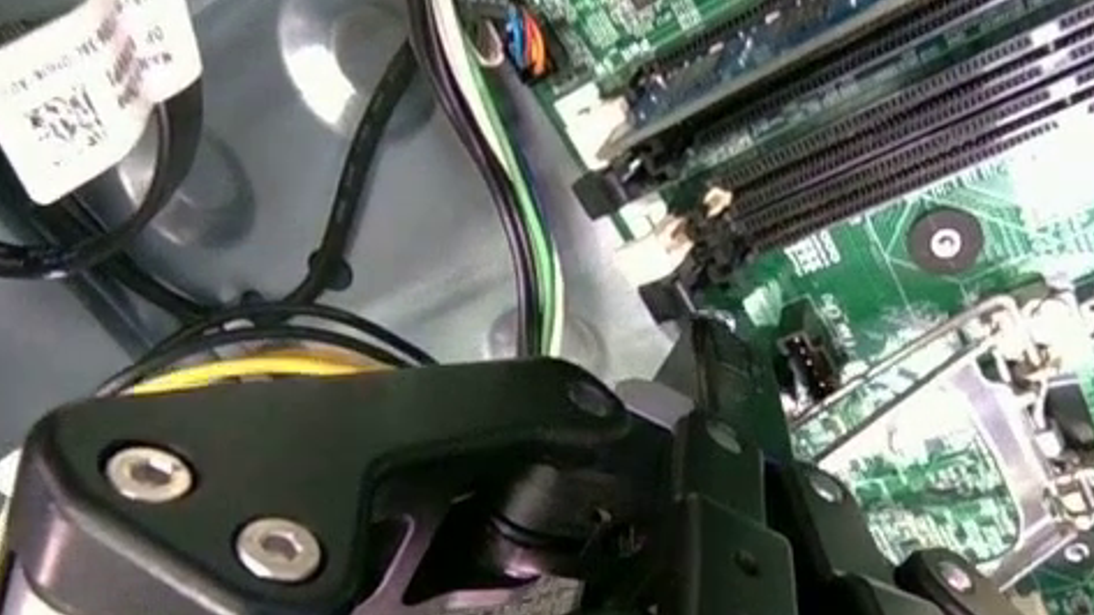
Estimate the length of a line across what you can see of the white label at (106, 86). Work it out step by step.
Real span ≈ 1.2 cm
Endpoints: (63, 18), (137, 135)
Span in pixels = √((137 - 63)² + (135 - 18)²) = 138 px
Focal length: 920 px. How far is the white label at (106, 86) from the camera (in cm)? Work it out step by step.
Distance = focal length · real span / span in pixels = 920 · 1.2 / 138 = 8.0 cm
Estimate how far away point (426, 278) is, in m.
0.187
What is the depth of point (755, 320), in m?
0.167
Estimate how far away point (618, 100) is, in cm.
12.9
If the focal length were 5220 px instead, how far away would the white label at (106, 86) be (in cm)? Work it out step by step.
Distance = focal length · real span / span in pixels = 5220 · 1.2 / 138 = 45.4 cm
